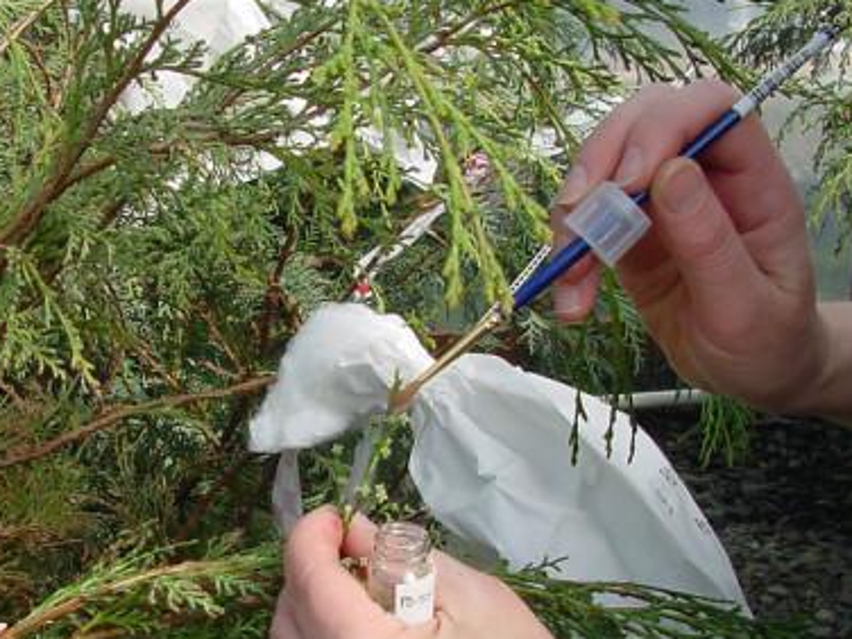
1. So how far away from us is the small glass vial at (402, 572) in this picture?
555 millimeters
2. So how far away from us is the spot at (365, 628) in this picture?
544 millimeters
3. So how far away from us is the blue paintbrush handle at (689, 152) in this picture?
647 millimeters
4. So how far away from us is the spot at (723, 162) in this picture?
679 millimeters
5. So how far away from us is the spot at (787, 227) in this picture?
690 millimeters
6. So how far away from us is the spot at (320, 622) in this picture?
546 millimeters
